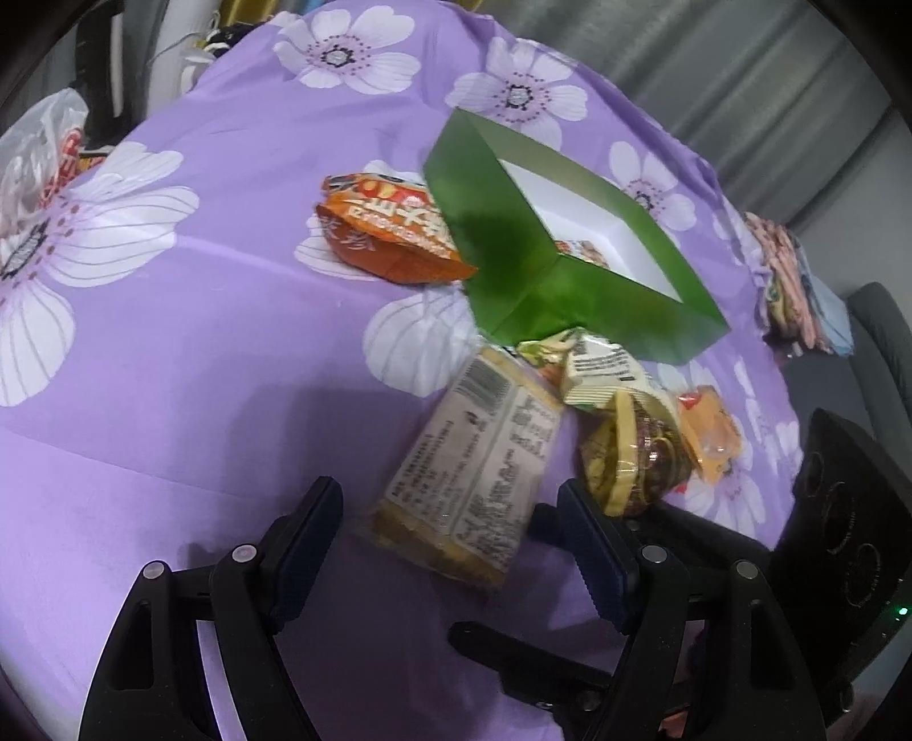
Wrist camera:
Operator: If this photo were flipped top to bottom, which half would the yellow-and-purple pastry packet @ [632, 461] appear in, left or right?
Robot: Right.
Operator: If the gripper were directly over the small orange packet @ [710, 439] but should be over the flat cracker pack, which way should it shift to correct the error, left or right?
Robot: Left.
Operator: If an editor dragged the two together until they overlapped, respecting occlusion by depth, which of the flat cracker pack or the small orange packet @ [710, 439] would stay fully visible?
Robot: The flat cracker pack.
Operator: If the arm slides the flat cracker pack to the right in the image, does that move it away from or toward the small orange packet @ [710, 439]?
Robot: Toward.
